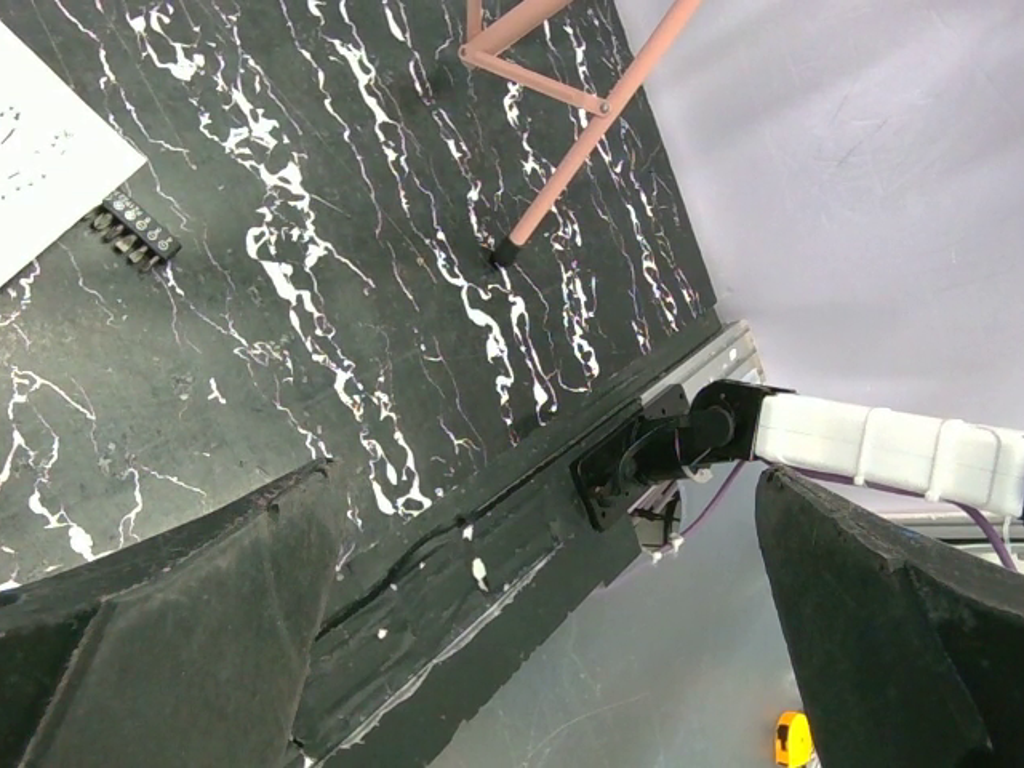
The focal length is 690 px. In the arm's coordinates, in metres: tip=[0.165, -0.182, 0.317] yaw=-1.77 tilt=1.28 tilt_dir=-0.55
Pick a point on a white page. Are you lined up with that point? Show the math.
White page: at (13, 159)
Where the gripper would land if lowered vertically: (104, 522)
Error right in the image ≈ -0.069 m
Error up in the image ≈ 0.161 m
Image right, in the arm's axes = (cos(yaw), sin(yaw)) = (cos(-1.77), sin(-1.77)) = (-0.198, -0.980)
Image up, in the arm's axes = (-sin(yaw), cos(yaw)) = (0.980, -0.198)
Move = error right × image right + error up × image up = -0.069 × (-0.198, -0.980) + 0.161 × (0.980, -0.198) = (0.171, 0.036) m
Target = tip + move = (0.165, -0.182) + (0.171, 0.036) = (0.336, -0.146) m
Distance to move = √(0.171² + 0.036²) = 0.175 m
Lined up (within 0.02 m)? 0.175 ≥ 0.02, so no
